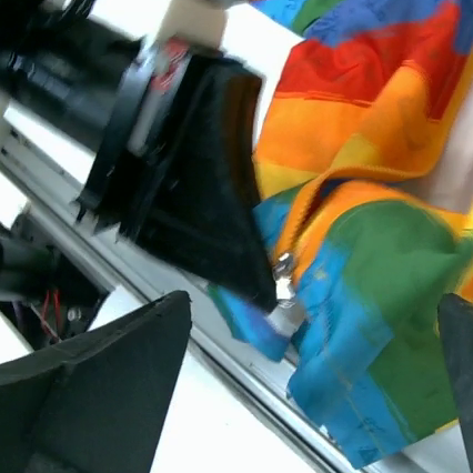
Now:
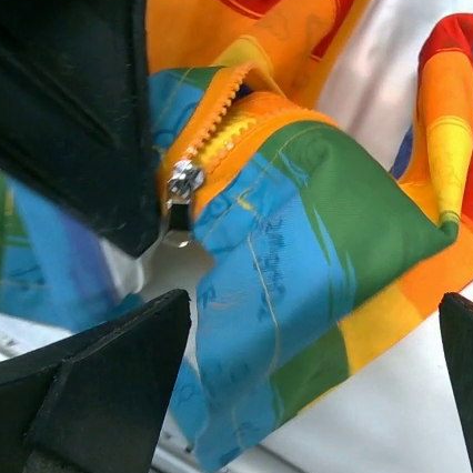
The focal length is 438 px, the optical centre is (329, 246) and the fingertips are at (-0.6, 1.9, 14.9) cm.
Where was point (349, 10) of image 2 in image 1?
[456, 75]
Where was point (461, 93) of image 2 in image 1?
out of view
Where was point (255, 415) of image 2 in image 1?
[373, 412]
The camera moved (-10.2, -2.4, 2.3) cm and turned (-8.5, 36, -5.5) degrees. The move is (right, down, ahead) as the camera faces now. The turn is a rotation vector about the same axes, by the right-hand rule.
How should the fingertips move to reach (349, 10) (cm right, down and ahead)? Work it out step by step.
Match in image 1: (456, 75)
Lens distortion: small
Without the rotation = (456, 75) rotated by (8.5, -36, 5.5) degrees = (191, -8)
Shift in x = 191 − 349 = -158 px
Pixels from centre = 191 − 329 = -138 px
Depth = (focal length × move right − pixels from centre × move ahead) ÷ shift = (438 × (-10.2) − (-138) × 2.3) ÷ (-158) = (-4467.6 − (-317.4)) ÷ (-158) = -4150.2 ÷ (-158) = 26.3 cm
Right of the camera ≈ 1.2 cm
Down from the camera ≈ -14.4 cm
Offset = (right, down, depth) − fingertips = (1.2, -14.4, 26.3) − (-0.6, 1.9, 14.9) = (1.8, -16.3, 11.4) cm
Is that point where the fingertips would close? no
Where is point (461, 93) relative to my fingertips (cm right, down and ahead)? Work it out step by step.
Match in image 1: out of view, so can't triangulate
Depth by eye ≈ 20.6 cm
Right of the camera = (x − centre x) × depth ÷ focal length = (461 − 329) × 20.6 ÷ 438 = 6.2 cm
Down from the camera = (y − centre y) × depth ÷ focal length = (93 − 246) × 20.6 ÷ 438 = -7.2 cm
Offset = (right, down, depth) − fingertips = (6.2, -7.2, 20.6) − (-0.6, 1.9, 14.9) = (6.8, -9.1, 5.7) cm
Is that point where the fingertips would close? no
